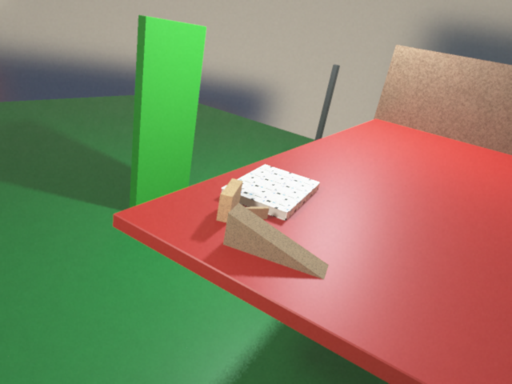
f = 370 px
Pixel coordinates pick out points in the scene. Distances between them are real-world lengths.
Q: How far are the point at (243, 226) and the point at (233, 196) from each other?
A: 99 millimeters.
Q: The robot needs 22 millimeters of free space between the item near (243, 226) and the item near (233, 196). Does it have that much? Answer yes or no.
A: Yes.
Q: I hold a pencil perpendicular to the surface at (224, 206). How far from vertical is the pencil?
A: 90°.
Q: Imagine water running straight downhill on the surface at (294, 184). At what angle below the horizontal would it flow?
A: 0°.
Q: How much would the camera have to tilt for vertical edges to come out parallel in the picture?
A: 23°.
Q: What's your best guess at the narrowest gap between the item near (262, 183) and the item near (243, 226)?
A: 115 millimeters.
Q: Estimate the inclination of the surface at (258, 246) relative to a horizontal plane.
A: 90°.
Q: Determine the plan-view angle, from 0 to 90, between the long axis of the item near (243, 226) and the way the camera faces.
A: 75°.
